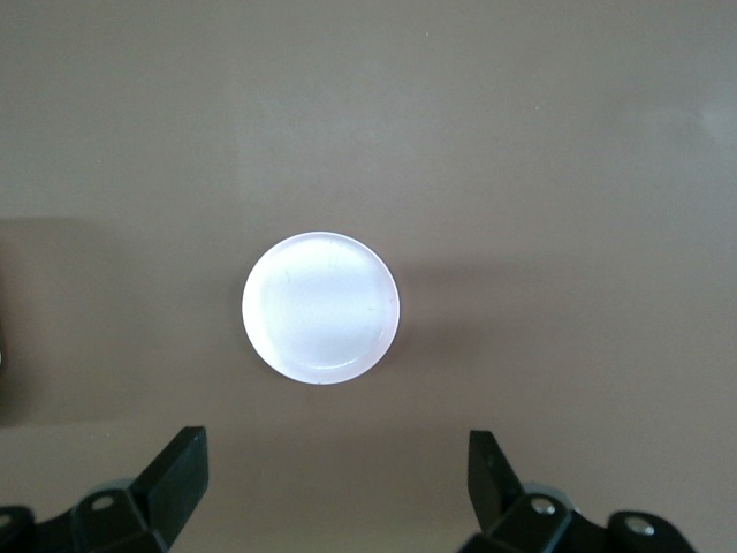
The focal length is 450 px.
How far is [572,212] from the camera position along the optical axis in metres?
0.532

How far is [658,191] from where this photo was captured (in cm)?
52.9

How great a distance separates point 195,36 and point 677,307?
65.9 cm

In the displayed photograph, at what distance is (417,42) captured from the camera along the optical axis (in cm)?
49.5

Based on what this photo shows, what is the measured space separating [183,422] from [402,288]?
1.077ft

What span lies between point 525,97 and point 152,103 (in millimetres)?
425

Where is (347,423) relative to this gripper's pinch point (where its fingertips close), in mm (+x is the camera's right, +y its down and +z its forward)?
(-20, 126, 408)

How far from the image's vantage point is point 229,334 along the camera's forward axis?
549 mm

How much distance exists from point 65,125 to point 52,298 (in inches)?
8.13

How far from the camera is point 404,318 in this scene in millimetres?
549

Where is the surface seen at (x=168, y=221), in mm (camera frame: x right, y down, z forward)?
(-239, -67, 524)

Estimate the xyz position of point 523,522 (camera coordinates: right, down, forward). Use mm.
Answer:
(34, 55, 100)

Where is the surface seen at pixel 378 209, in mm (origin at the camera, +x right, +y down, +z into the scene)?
(8, -82, 526)

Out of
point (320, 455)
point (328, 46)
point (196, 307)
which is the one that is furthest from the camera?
point (320, 455)

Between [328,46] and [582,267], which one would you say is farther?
[582,267]

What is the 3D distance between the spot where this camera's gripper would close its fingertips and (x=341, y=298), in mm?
380

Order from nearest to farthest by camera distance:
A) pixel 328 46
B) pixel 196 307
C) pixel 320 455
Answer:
pixel 328 46 < pixel 196 307 < pixel 320 455

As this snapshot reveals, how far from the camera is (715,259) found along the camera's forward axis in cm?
54.5

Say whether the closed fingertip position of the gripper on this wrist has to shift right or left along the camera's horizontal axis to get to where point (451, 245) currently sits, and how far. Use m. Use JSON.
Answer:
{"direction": "right", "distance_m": 0.108}

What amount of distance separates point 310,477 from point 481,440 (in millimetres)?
505

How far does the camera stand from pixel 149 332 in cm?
54.7

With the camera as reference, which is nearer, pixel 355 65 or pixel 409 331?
pixel 355 65

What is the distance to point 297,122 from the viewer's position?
508mm

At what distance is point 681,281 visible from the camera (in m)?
0.549

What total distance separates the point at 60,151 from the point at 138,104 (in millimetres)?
107

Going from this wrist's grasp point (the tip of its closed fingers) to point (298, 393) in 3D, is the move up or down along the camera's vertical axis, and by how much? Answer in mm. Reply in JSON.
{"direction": "down", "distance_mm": 85}

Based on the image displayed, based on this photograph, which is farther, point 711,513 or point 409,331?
point 711,513
